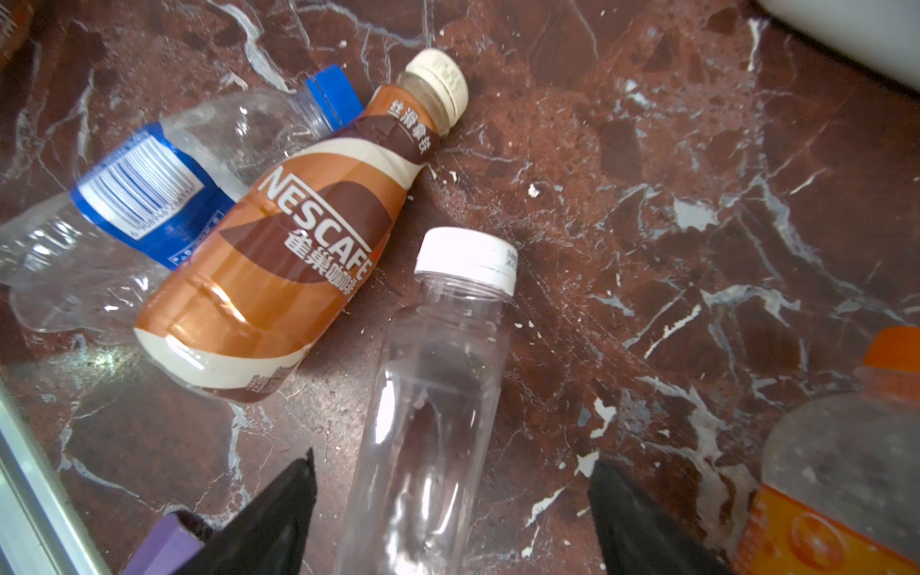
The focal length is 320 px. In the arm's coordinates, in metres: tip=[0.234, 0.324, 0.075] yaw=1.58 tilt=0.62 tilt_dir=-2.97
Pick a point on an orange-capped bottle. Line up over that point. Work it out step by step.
Orange-capped bottle: pixel (231, 322)
Spot straight below the gripper: (444, 473)
Gap right in the image ≈ -0.075 m
Gap up in the image ≈ 0.043 m
Image right, in the arm's axes = (cos(yaw), sin(yaw)) = (cos(1.58), sin(1.58)) = (-0.009, 1.000)
Image up, in the arm's axes = (-sin(yaw), cos(yaw)) = (-1.000, -0.009)
Move = gap right · image right + gap up · image up = -0.075 · (-0.009, 1.000) + 0.043 · (-1.000, -0.009) = (-0.042, -0.075) m
New position = tip + move = (0.234, 0.324) + (-0.042, -0.075) = (0.192, 0.249) m
Length of the move = √((-0.042)² + (-0.075)²) = 0.086 m
Lined up to begin with (within 0.02 m)? 0.086 ≥ 0.02, so no
